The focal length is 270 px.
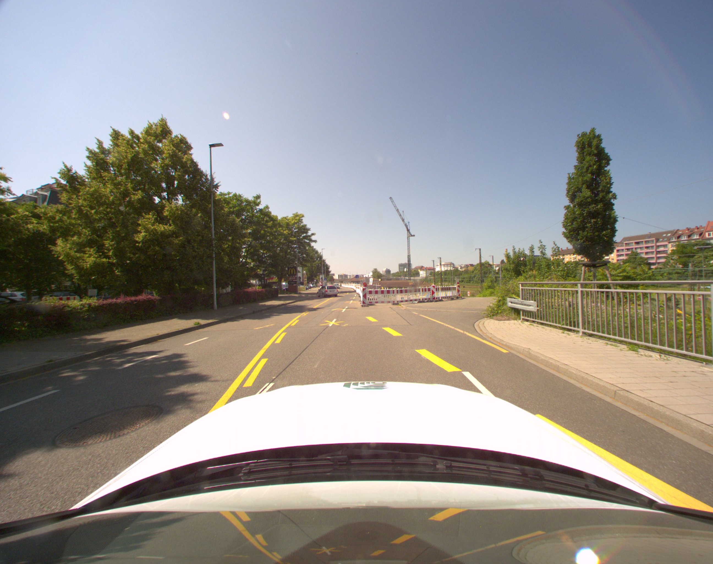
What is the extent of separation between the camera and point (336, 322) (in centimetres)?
1037

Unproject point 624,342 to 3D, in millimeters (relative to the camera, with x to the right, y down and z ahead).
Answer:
(5361, 1254, 5435)

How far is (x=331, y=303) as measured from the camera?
21.0 meters

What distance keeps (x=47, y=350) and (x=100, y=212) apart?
948 cm

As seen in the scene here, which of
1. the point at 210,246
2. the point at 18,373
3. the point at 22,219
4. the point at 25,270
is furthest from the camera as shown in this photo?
the point at 25,270

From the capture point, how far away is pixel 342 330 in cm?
844

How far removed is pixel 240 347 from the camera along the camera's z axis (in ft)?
21.7

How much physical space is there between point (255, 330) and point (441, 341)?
6.08 metres

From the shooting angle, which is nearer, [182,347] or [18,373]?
[18,373]

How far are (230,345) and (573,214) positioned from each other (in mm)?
11044

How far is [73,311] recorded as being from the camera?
8.61 meters

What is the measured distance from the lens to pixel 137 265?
13778mm

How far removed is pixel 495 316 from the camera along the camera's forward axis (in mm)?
10270

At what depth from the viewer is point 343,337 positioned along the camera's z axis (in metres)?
7.38

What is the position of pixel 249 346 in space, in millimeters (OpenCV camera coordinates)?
(-2801, 1626, 6674)

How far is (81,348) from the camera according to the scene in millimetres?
6782

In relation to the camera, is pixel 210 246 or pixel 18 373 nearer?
pixel 18 373

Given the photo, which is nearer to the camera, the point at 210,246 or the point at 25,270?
the point at 210,246

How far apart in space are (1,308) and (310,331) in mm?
8108

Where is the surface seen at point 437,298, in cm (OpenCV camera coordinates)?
(570, 134, 1999)

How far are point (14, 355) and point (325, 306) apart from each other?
13.6 metres

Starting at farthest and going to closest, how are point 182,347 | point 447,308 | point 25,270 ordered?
point 25,270 > point 447,308 > point 182,347

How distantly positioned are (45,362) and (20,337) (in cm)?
355
